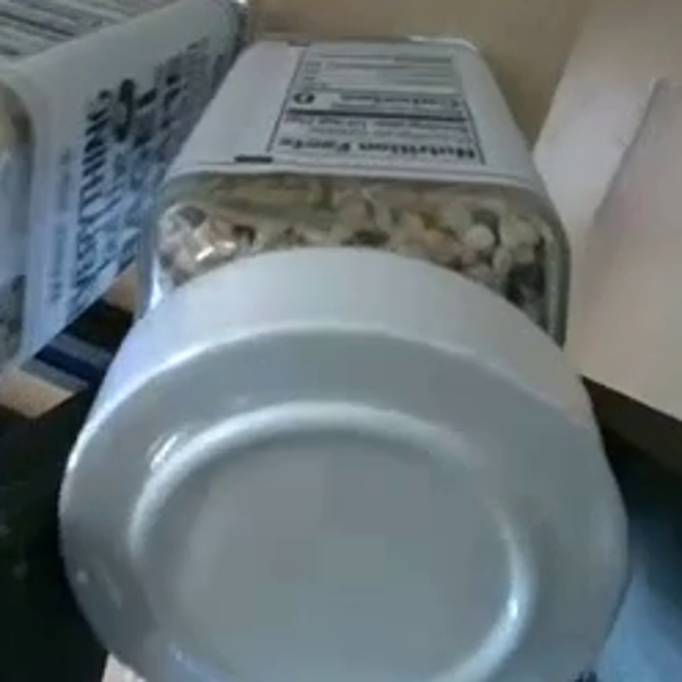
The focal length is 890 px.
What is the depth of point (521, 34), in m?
0.150
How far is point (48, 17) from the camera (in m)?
0.125
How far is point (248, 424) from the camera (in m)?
0.065
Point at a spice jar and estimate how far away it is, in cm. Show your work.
Position in the image: (342, 512)
Endpoints: (103, 386), (581, 386)
Apparent size = 581 − 103 = 478 px
Real size ≈ 3.7 cm
Depth = focal length × real size / apparent size = 890 × 3.7 / 478 = 6.9 cm
